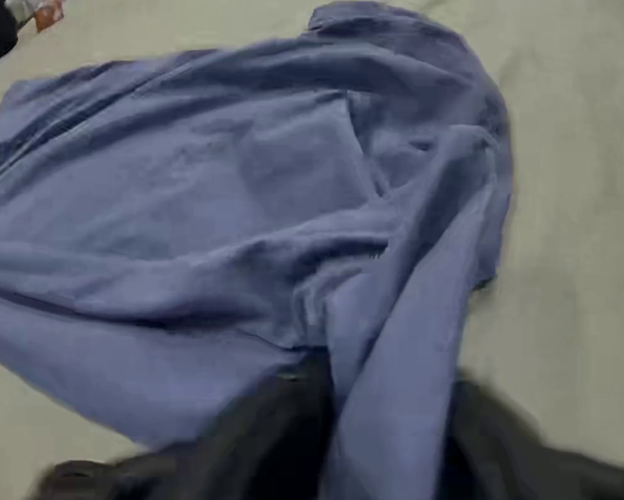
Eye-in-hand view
Check: the point at (272, 27) nearer than 200 millimetres to camera?

nope

Check: the point at (370, 85) nearer than 100 millimetres to camera?

nope

Check: the point at (124, 35) nearer than 870 millimetres to camera?

yep

Check: the point at (620, 81) nearer than 91 millimetres to camera?

nope

Check: the point at (342, 65) nearer than 400 millimetres to camera?

yep

Check: the point at (598, 201) nearer than 360 millimetres to camera?

yep

Give me the depth of the point at (229, 3).

394 millimetres

